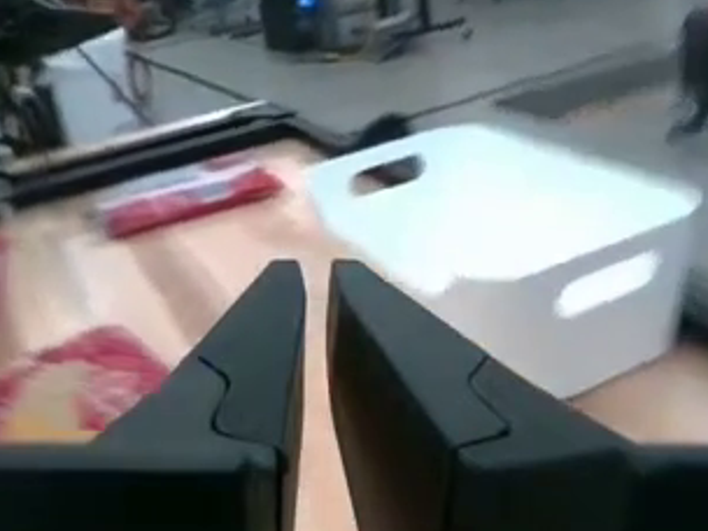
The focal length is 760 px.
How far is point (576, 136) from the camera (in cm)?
298.5
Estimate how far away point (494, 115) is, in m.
3.33
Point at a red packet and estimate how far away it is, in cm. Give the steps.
Pixel: (185, 194)
Endpoints: (95, 218), (266, 172)
Size in pixels = √((266 - 95)² + (218 - 172)²) = 177 px
True size ≈ 16.2 cm
Depth = focal length × true size / size in pixels = 760 × 16.2 / 177 = 69.6 cm
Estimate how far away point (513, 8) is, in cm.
517.2
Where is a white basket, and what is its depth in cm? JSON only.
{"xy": [476, 231], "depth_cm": 52.2}
